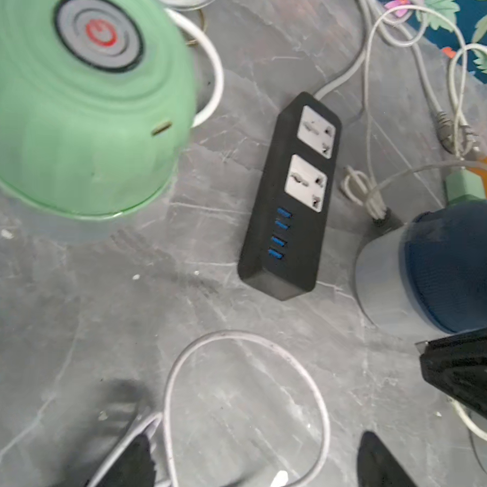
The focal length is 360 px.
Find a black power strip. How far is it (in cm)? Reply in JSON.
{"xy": [288, 201], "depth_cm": 25.8}
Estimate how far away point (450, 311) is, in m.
0.232
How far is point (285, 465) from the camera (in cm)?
23.4
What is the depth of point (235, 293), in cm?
25.0
